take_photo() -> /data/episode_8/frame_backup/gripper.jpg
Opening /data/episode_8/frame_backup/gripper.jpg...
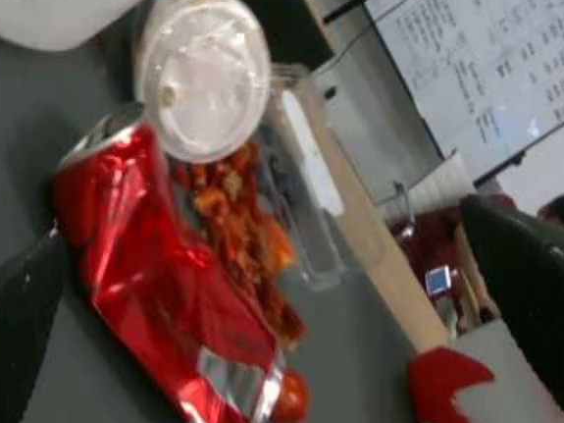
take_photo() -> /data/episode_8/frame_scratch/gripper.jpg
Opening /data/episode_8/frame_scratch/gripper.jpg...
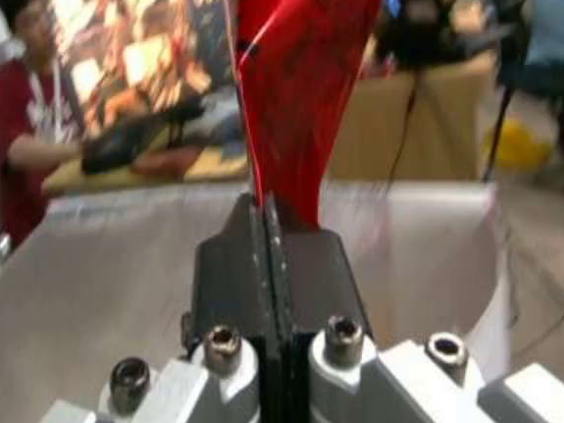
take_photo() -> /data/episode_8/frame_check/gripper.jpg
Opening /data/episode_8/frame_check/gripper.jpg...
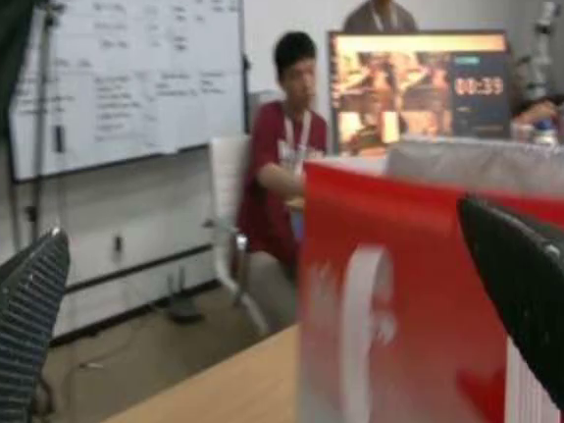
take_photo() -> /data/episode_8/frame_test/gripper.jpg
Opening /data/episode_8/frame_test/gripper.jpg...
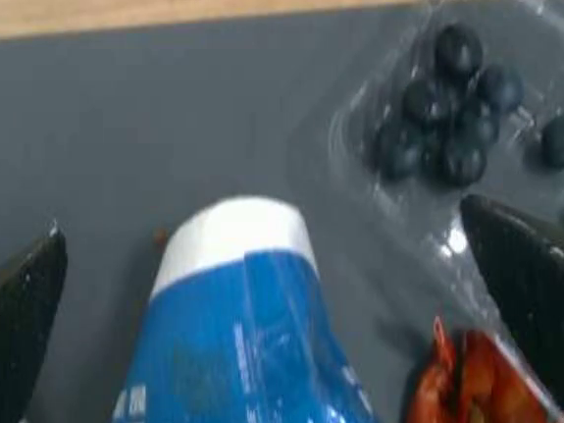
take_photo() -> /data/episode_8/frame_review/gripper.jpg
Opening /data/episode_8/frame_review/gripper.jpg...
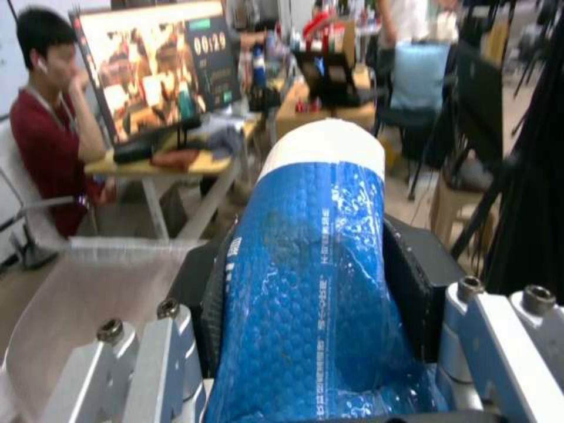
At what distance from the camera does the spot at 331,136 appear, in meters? 0.112 meters
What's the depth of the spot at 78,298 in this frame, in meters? 0.312 meters
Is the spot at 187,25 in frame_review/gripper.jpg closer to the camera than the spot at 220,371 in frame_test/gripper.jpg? no
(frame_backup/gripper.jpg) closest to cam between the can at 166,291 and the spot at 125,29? the can at 166,291
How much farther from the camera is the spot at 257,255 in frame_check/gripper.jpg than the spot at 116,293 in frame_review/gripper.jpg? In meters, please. 1.723 meters
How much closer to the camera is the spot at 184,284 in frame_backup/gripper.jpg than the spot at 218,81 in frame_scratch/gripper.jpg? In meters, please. 1.166 meters
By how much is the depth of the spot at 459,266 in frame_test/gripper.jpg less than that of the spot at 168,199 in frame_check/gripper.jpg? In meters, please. 2.624 meters
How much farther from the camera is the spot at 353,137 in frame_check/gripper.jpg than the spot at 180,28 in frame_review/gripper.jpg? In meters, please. 0.308 meters
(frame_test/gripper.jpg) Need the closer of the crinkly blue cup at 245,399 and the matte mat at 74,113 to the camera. the crinkly blue cup
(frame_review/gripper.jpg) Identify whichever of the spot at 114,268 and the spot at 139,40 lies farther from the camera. the spot at 139,40
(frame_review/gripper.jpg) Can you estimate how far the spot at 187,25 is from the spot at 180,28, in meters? 0.033 meters
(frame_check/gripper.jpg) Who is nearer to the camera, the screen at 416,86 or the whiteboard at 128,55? the screen
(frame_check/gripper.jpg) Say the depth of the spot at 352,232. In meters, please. 0.368 meters
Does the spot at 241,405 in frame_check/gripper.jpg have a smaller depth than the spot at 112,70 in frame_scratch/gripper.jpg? yes
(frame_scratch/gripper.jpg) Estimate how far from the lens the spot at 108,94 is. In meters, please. 1.219 meters
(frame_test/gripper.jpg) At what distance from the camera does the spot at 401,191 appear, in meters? 0.213 meters
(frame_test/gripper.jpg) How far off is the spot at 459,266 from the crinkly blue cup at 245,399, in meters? 0.108 meters
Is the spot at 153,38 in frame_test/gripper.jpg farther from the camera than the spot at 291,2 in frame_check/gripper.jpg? no
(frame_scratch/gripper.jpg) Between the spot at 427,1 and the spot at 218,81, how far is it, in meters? 0.619 meters
